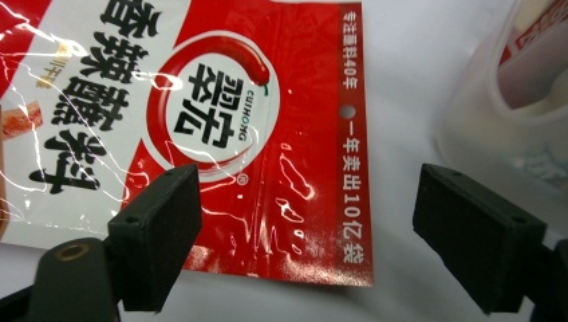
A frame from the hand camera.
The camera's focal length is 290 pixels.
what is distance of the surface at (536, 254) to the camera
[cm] 6.3 centimetres.
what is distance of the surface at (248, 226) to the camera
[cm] 11.8 centimetres.
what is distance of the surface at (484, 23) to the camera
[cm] 18.5 centimetres.
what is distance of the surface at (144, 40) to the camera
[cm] 15.2 centimetres.
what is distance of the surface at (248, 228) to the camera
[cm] 11.8 centimetres.
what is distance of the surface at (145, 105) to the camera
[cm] 13.7 centimetres.
